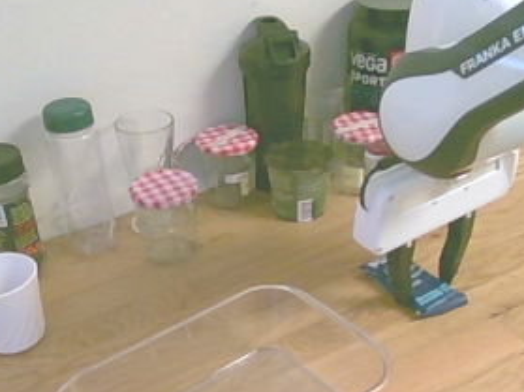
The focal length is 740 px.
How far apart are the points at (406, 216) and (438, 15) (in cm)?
18.7
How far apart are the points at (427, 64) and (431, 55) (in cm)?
0.8
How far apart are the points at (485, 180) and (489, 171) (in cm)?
1.0
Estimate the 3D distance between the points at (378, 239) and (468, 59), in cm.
23.7
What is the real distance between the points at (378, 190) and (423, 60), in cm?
17.0
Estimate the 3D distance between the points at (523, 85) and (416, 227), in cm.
27.1
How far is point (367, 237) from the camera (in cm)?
71.3
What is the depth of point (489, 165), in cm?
75.3
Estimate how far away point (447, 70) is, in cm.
51.4
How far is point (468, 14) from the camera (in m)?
0.602
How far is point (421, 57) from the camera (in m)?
0.541
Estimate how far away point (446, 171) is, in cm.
55.8
